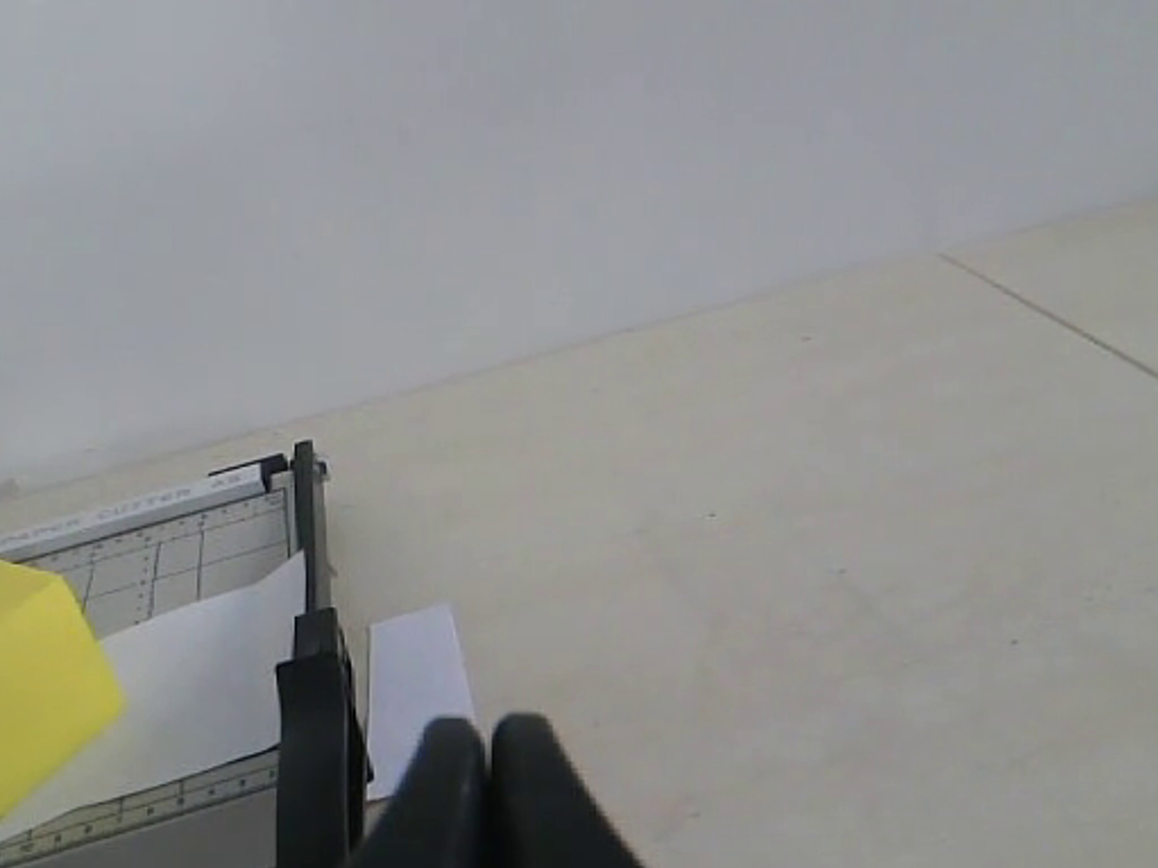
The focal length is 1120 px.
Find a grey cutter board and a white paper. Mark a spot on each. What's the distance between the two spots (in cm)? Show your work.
Grey cutter board: pixel (143, 556), depth ≈ 50.6 cm
White paper: pixel (415, 656), depth ≈ 46.2 cm
Gap in the image plane ≈ 13.1 cm
Depth gap = 50.6 - 46.2 = 4.4 cm
Straight-line distance = sqrt(gap in the image plane^2 + depth gap^2) = sqrt(13.1^2 + 4.4^2) = 13.8 cm
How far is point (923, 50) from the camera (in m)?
0.638
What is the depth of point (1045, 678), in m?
0.380
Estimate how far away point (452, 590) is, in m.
0.496
